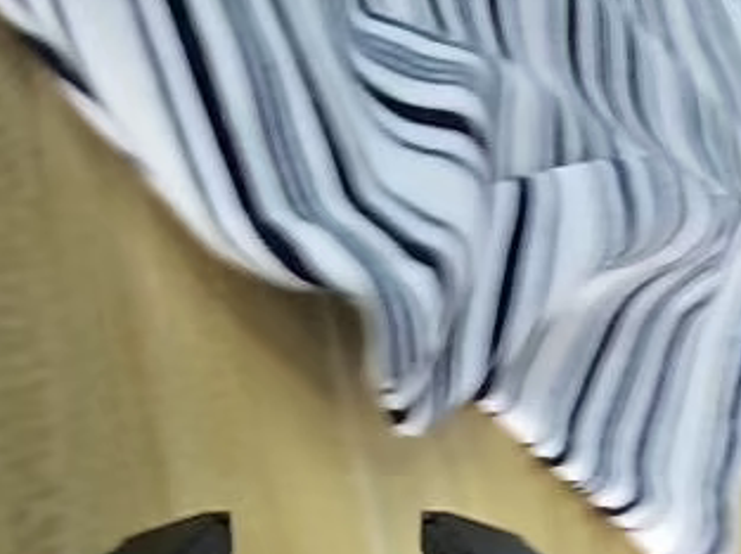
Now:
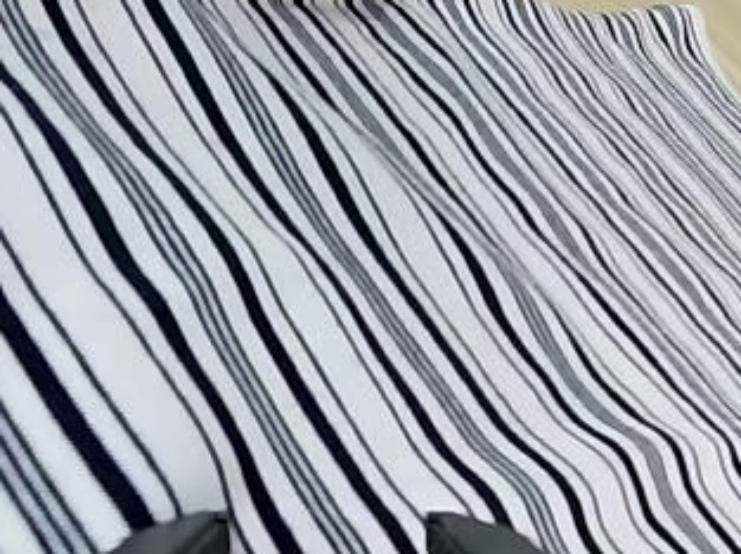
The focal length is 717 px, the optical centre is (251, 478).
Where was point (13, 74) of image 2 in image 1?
out of view
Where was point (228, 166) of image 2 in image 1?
out of view
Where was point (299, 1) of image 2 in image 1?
out of view
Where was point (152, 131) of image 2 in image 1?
out of view
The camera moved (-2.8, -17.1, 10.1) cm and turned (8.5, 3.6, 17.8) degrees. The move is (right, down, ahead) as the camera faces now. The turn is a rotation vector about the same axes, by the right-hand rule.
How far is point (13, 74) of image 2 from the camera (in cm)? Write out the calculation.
Same point in image 1: out of view, so can't triangulate
Estimated depth: about 13.9 cm
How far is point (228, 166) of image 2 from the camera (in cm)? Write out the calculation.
Same point in image 1: out of view, so can't triangulate
Estimated depth: about 15.5 cm
